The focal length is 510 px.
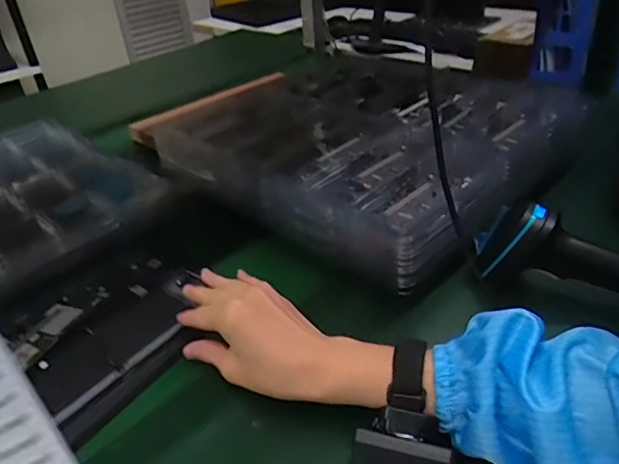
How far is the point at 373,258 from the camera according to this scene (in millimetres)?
492

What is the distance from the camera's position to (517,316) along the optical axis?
351 mm

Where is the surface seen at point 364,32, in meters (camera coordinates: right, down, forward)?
(0.140, -0.506, 1.304)

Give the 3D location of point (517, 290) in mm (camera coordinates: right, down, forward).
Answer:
(211, 60, 523)

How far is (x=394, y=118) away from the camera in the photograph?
674mm

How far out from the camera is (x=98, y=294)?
54.4 centimetres

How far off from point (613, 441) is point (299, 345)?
217 mm

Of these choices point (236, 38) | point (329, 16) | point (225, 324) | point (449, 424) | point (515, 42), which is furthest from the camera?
point (236, 38)

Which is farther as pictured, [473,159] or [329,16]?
[329,16]

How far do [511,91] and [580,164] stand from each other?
13.7 cm

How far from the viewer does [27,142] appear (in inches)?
34.16

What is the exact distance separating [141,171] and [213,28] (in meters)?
1.054

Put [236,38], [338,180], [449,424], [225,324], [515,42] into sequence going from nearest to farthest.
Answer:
[449,424], [225,324], [338,180], [515,42], [236,38]

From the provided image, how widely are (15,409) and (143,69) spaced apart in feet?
4.657

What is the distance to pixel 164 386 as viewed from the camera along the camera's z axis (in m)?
0.439

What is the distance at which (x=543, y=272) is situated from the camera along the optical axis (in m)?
0.496

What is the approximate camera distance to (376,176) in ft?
1.867

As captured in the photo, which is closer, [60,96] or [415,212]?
[415,212]

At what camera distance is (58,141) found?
2.751 ft

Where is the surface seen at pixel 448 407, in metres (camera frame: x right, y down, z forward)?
(0.097, 0.122, 0.358)

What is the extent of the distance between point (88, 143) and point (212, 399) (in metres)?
0.534

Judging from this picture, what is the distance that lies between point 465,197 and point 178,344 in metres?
0.317

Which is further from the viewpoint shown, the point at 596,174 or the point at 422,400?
the point at 596,174
